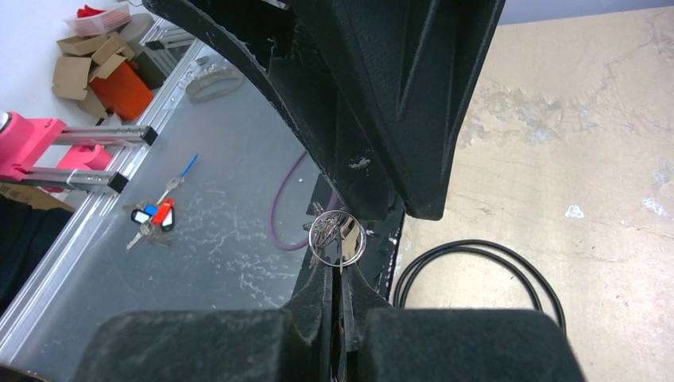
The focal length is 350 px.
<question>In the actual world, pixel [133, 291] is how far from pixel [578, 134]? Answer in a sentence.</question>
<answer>The estimated distance from pixel [578, 134] to pixel [133, 291] is 61.7 centimeters.</answer>
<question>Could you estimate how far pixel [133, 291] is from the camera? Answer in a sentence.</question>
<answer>From the viewpoint of this photo, pixel [133, 291] is 48.2 centimeters away.</answer>
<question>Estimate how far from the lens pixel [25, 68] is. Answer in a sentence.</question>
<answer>Along the camera's viewing axis, pixel [25, 68] is 194.1 centimeters out.</answer>
